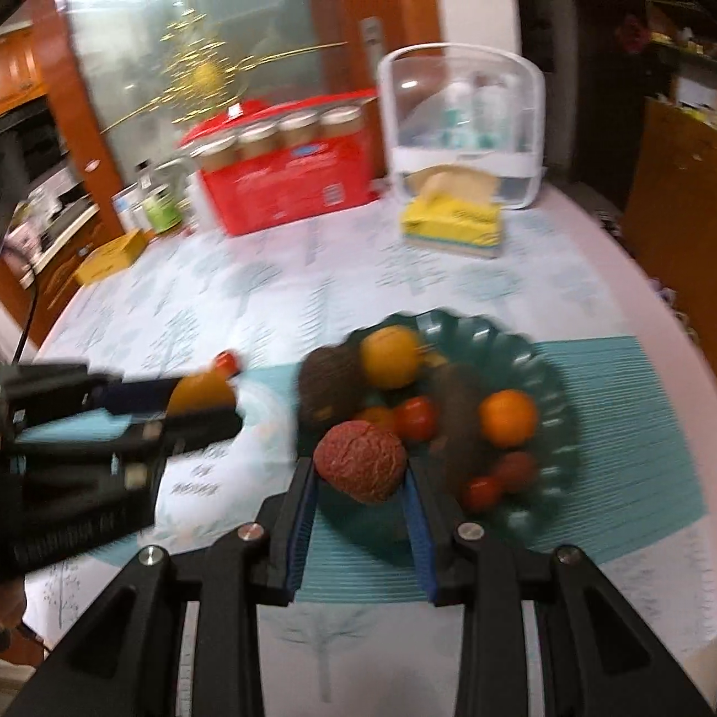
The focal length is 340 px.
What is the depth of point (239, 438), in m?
0.30
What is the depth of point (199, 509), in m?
0.26
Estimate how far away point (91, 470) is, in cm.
7.4
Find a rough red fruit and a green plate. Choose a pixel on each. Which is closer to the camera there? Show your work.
Rough red fruit: pixel (360, 461), depth ≈ 11.3 cm
Green plate: pixel (551, 364), depth ≈ 26.9 cm
Comparison: 11.3 < 26.9
Answer: rough red fruit
